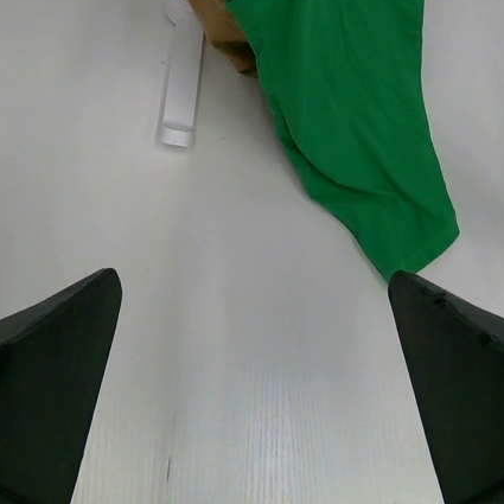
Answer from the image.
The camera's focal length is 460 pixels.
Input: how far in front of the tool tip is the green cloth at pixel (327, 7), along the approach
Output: 29.3 centimeters
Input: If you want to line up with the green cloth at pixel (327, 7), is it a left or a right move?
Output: right
